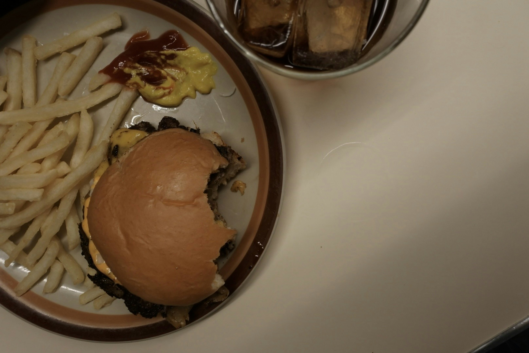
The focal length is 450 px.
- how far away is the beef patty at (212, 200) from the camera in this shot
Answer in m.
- 0.290 meters
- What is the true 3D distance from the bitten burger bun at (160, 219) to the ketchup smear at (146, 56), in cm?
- 12.9 centimeters
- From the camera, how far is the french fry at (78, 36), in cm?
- 29.9 centimeters
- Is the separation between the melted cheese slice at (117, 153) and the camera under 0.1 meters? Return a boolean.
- false
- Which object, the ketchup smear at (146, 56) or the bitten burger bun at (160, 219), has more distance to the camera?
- the ketchup smear
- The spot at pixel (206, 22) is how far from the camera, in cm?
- 29.4 centimeters
